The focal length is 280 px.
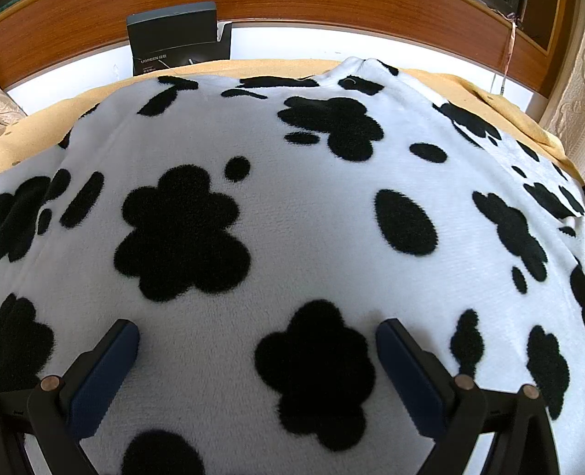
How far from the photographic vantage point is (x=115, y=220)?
0.127 meters

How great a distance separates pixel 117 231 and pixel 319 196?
0.107 m

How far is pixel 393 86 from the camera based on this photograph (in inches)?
9.25

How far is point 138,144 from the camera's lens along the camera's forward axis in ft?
0.524

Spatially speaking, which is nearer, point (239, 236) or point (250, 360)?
point (250, 360)

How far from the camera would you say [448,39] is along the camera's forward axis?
325 millimetres

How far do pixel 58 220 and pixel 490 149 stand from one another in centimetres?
35.2

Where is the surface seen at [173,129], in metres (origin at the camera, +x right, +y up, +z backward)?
(-0.079, 0.075, -0.170)

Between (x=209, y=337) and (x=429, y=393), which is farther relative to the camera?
(x=209, y=337)

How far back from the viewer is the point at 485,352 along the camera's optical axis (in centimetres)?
10.5

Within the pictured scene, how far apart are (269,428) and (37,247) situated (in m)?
0.151

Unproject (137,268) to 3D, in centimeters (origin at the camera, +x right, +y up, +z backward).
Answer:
(-7.0, -1.4, -11.4)

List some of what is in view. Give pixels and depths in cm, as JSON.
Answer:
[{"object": "cow-print garment", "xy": [285, 213], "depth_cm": 14.0}]

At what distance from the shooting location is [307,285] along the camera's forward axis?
118 mm

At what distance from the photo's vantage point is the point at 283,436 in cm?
8.2

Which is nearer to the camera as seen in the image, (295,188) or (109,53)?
(295,188)

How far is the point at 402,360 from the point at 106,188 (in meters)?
0.171

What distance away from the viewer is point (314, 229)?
0.136 m
